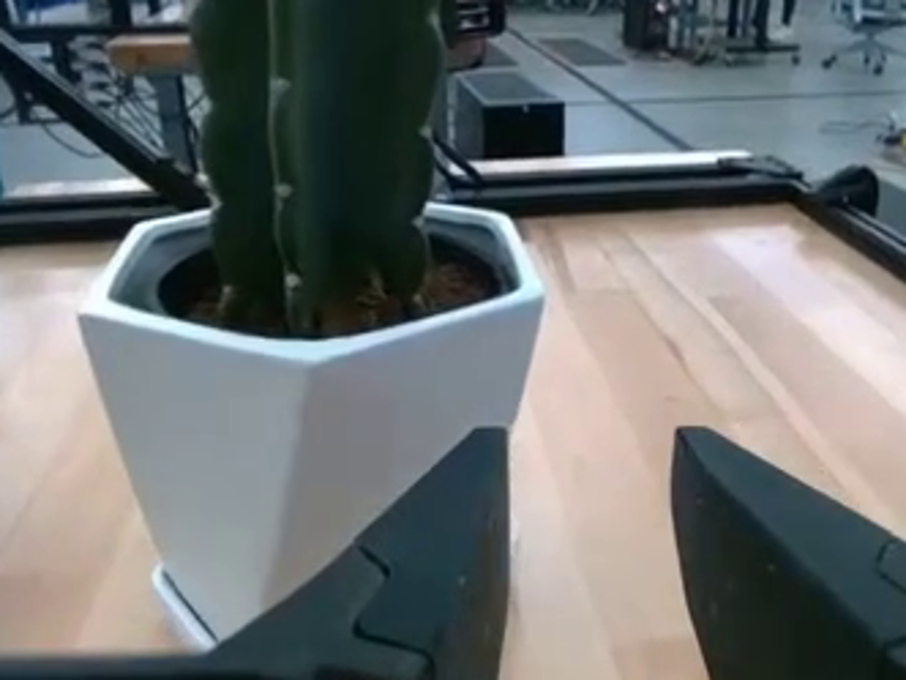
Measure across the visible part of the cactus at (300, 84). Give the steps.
Actual size ≈ 6.3 cm
Edge pixels: (206, 84), (435, 84)
Size in the image = 435 − 206 = 229 px
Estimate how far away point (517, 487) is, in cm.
40.1
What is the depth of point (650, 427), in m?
0.448
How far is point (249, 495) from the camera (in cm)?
23.9
